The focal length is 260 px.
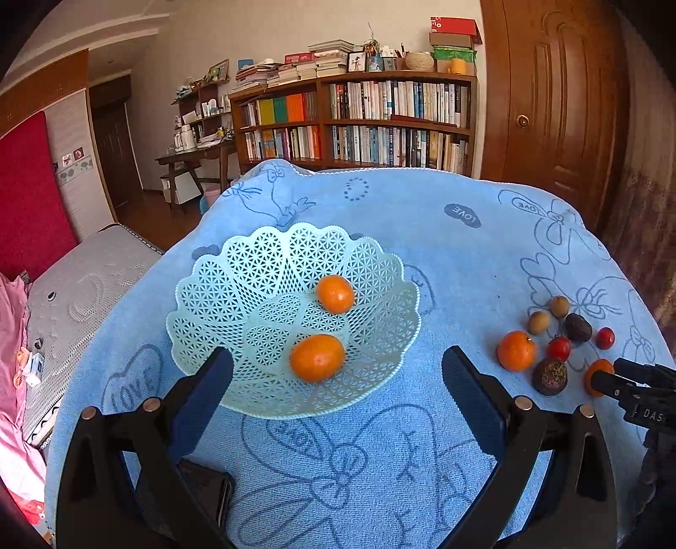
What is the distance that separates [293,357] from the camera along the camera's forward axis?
193 mm

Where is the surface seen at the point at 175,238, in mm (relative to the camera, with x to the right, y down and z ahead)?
(-1466, -345, 2043)

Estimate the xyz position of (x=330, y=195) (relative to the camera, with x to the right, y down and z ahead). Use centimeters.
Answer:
(-0.9, -15.2, 47.2)

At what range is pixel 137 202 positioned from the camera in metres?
3.298

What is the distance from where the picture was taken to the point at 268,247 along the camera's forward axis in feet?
0.945

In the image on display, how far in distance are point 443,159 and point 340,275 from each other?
1119mm

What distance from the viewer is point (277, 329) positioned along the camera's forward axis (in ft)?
0.803

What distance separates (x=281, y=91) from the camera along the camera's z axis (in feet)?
4.341

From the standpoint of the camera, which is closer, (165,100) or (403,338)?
(403,338)

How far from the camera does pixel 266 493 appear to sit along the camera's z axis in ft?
0.417

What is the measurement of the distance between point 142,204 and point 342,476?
4431 millimetres

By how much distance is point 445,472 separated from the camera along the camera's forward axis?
0.134 m

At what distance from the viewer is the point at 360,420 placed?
6.92 inches

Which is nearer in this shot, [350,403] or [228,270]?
[350,403]

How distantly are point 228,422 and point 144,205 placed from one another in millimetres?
4198

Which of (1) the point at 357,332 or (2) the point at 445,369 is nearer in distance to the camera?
(2) the point at 445,369

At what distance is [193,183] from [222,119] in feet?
3.038

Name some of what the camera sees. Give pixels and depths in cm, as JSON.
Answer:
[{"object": "basket", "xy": [220, 270], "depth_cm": 25.5}]
